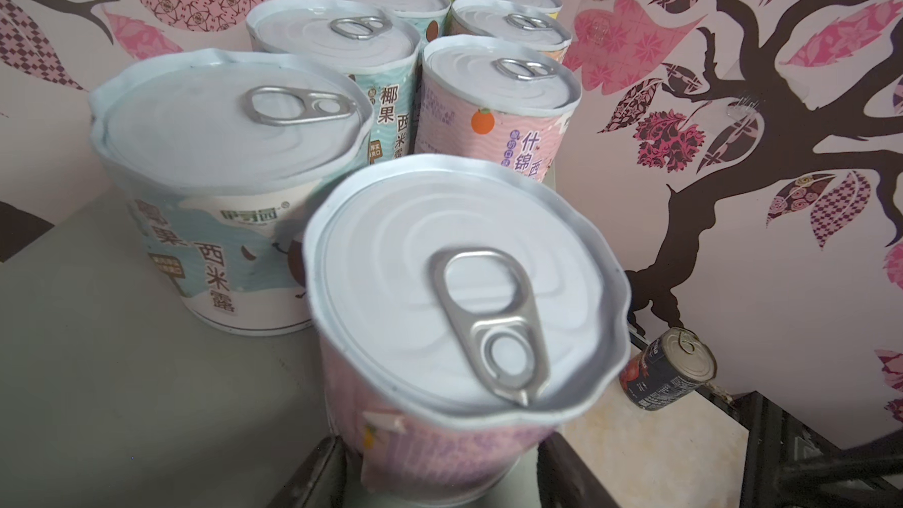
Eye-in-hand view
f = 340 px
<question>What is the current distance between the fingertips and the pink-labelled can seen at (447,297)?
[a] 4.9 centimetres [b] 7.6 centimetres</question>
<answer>[a]</answer>
